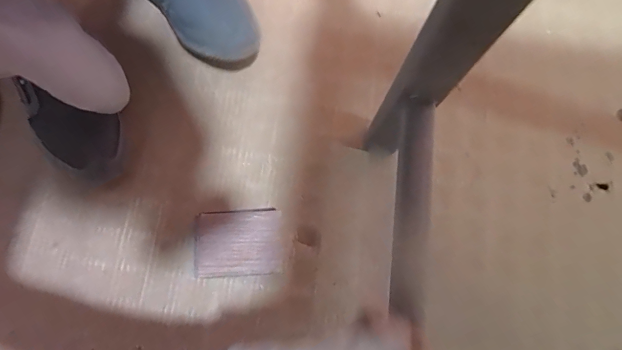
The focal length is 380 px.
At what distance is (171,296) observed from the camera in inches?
17.33

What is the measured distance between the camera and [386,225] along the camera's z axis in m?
0.472

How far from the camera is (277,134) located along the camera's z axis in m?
0.494

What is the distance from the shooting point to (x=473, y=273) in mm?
474

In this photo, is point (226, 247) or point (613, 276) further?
point (613, 276)

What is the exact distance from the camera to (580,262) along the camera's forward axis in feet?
1.539

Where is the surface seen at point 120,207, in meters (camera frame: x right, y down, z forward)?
(-0.236, 0.039, 0.462)

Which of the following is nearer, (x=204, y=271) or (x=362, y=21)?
(x=204, y=271)

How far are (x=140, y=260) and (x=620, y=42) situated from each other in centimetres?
70.6

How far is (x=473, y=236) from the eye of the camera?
0.481 m

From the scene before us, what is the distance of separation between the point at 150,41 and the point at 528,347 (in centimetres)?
61.5

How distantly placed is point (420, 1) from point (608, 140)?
30.9 cm

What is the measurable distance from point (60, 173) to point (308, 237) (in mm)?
320

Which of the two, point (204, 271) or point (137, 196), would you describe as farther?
point (137, 196)

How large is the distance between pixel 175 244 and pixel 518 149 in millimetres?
447

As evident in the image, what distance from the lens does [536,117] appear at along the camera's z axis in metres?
0.517

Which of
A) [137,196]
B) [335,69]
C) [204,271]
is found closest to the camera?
[204,271]

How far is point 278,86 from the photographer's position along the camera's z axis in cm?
51.0

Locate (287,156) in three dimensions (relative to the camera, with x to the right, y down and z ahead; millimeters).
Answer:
(-30, -24, 490)

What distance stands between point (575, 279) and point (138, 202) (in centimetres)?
53.3

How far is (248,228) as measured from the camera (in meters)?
0.431

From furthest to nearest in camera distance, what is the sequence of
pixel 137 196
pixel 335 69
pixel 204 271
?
pixel 335 69, pixel 137 196, pixel 204 271

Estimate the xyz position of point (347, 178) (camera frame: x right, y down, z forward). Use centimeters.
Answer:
(4.6, 0.4, 48.7)
